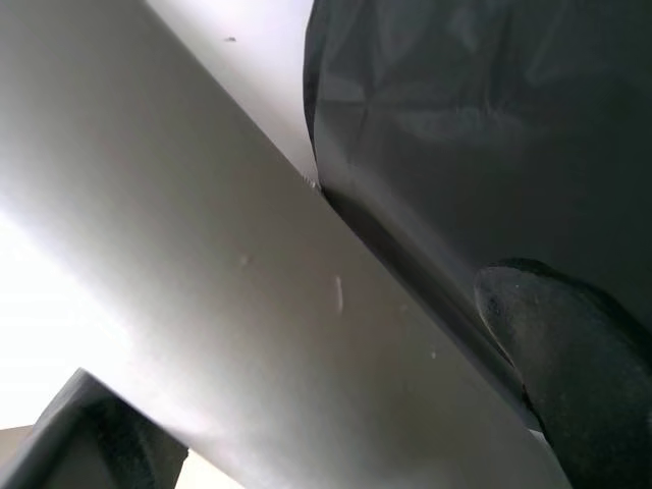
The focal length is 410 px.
point (134,75) z distance from camera	7 cm.
point (96,179) depth value	7 cm.
true distance point (69,127) to point (39,175)	1 cm.
measured depth of point (389,387)	6 cm.
